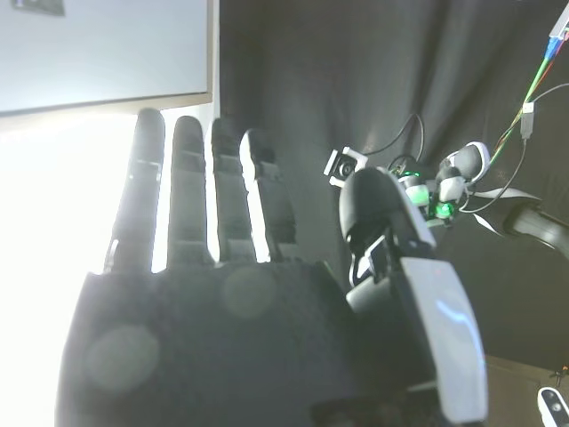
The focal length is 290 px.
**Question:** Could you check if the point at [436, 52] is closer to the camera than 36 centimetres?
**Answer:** No

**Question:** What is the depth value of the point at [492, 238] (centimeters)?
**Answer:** Somewhere near 84.3 centimetres.

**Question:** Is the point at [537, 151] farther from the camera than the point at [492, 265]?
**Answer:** No

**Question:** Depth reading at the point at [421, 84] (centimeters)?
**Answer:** Maybe 75.5 centimetres.

